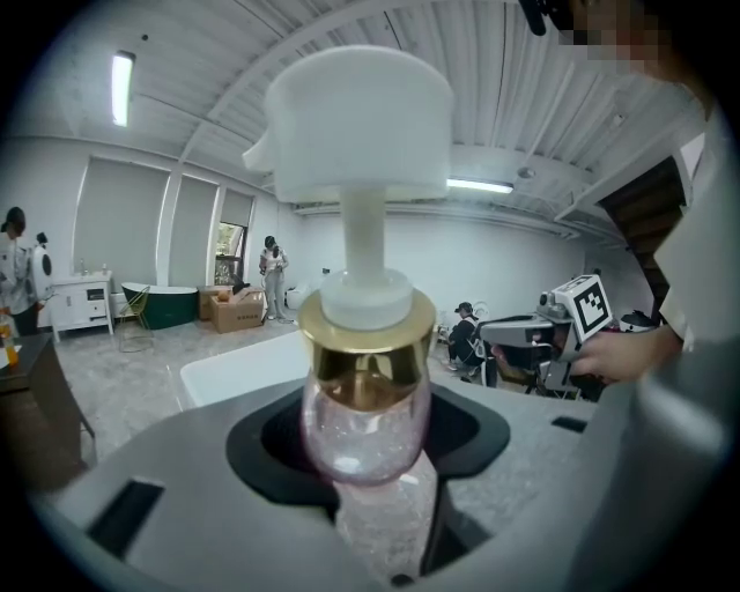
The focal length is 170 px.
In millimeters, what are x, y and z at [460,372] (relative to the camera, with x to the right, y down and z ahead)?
(1382, 1216, 2335)

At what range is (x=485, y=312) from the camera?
3.108 m

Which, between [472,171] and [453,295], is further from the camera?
[453,295]

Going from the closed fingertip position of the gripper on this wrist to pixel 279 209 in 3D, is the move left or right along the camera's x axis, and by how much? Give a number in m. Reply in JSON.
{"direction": "left", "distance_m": 2.358}

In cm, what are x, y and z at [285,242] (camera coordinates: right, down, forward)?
(-231.8, -139.5, 440.9)

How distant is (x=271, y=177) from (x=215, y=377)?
3.793 metres

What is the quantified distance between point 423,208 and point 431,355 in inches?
107.35

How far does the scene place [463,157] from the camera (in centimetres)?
185.1

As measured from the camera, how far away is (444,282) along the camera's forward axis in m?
3.420

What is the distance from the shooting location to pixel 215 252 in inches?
111.58

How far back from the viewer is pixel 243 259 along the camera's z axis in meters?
3.569

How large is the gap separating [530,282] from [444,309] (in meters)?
1.882

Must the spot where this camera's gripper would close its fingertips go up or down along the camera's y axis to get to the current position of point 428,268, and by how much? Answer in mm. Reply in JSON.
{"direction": "up", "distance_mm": 562}

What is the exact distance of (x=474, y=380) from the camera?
213.5cm

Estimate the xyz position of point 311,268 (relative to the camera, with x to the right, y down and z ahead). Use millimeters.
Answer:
(-1636, -684, 4752)

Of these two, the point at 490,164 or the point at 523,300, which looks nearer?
the point at 490,164

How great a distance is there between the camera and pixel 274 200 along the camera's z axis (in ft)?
12.467

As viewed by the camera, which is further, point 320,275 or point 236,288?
point 320,275

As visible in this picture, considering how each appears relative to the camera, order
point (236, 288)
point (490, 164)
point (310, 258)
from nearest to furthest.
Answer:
point (490, 164) < point (236, 288) < point (310, 258)

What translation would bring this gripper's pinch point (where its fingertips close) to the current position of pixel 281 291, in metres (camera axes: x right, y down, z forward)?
(-1.814, -0.075, 3.245)

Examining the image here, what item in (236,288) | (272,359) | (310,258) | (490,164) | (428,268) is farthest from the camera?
(310,258)

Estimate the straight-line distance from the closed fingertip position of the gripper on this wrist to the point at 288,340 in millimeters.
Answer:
1580

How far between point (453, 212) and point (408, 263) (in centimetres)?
137.5

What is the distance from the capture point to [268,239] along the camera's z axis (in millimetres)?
2894

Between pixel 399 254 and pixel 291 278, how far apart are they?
315.3cm

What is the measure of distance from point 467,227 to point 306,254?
415.5cm

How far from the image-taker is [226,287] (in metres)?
2.977
